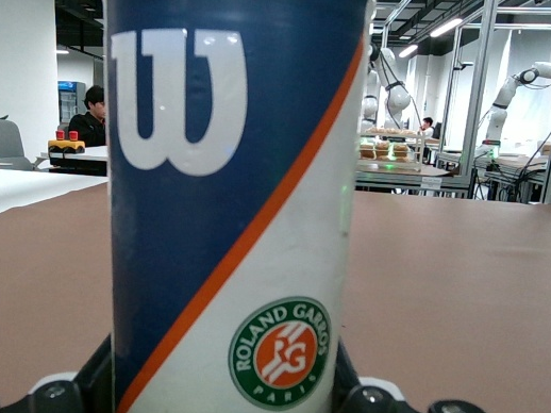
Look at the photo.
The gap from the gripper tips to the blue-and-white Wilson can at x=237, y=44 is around 126 millimeters.
